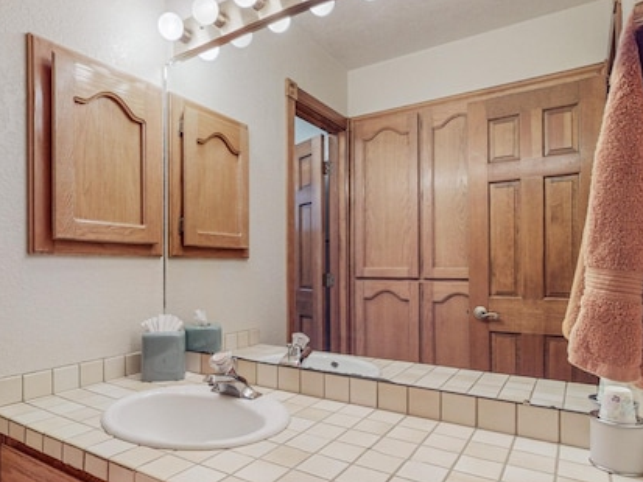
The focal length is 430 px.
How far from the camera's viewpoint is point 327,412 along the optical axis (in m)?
1.01

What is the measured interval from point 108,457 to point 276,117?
105cm

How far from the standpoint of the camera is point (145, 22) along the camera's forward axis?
4.83 feet

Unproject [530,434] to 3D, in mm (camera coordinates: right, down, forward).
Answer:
(423, 396, 870)

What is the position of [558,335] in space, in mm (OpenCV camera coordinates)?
(476, 192, 876)

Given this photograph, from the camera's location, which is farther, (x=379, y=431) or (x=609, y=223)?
(x=379, y=431)

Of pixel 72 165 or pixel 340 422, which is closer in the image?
pixel 340 422

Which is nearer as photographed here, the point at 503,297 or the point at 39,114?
the point at 503,297

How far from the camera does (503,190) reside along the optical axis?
93 cm

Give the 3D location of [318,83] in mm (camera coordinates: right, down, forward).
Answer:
(-11, -446, 1260)

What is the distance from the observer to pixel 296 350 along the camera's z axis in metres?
1.22

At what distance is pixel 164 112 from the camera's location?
152 cm

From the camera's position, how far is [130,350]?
1.34 meters

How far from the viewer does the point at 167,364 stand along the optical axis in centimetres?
126

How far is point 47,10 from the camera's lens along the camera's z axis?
1.18 metres

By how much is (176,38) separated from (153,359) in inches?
42.1

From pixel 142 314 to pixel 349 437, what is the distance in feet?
2.79

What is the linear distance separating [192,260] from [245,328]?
1.03 feet

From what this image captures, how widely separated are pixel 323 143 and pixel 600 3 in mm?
671

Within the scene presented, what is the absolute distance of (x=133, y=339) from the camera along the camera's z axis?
4.45ft

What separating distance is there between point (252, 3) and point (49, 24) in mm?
578

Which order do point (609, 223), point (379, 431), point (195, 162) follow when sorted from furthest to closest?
1. point (195, 162)
2. point (379, 431)
3. point (609, 223)

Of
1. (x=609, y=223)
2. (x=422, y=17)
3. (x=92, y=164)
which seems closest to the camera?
(x=609, y=223)
